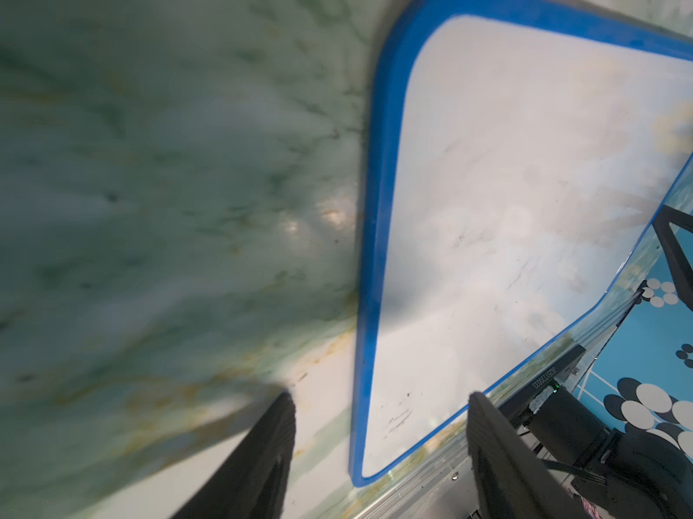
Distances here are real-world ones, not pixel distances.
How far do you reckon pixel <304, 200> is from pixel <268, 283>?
Roughly 2.0 centimeters.
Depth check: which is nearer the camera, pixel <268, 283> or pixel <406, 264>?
Pixel <268, 283>.
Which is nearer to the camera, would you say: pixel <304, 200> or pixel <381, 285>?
Pixel <304, 200>.
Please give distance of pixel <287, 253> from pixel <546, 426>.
Roughly 37.0 centimeters.
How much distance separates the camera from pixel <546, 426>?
Roughly 30.3 centimeters.
